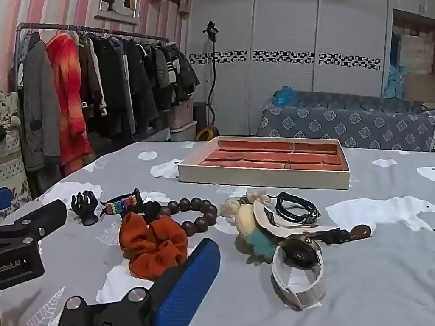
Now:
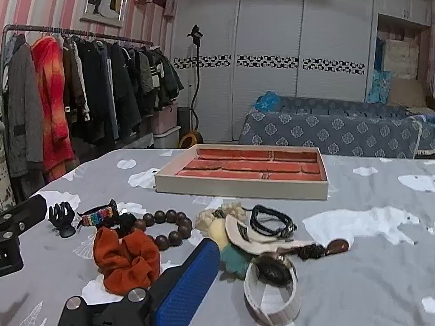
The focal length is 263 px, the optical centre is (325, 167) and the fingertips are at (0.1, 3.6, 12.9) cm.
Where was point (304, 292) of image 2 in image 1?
[330, 274]
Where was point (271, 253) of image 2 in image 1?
[299, 236]
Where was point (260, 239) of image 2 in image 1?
[286, 224]
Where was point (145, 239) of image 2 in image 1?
[173, 224]
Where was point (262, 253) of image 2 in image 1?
[290, 236]
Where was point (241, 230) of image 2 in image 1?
[268, 215]
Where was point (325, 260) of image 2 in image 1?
[349, 245]
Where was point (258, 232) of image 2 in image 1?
[284, 218]
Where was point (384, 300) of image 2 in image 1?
[406, 282]
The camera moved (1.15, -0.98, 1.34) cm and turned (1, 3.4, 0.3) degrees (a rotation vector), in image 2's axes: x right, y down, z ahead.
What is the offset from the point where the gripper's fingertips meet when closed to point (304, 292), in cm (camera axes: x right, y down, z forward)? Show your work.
Same point in image 1: (330, 274)
Lens distortion: too large to triangulate
Depth ≈ 24.9 cm
Right of the camera ≈ -2.1 cm
Down from the camera ≈ 12.9 cm
From the fingertips = (right, down, depth) - fingertips = (-2.1, 12.9, 24.9) - (0.1, 3.6, 12.9) = (-2.2, 9.3, 12.0) cm
Is that point where the fingertips would close? no
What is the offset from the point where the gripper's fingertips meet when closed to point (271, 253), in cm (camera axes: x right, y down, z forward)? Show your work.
Same point in image 1: (299, 236)
Lens distortion: too large to triangulate
Depth ≈ 25.7 cm
Right of the camera ≈ -5.5 cm
Down from the camera ≈ 8.9 cm
From the fingertips = (right, down, depth) - fingertips = (-5.5, 8.9, 25.7) - (0.1, 3.6, 12.9) = (-5.6, 5.3, 12.8) cm
Is that point where the fingertips would close? no
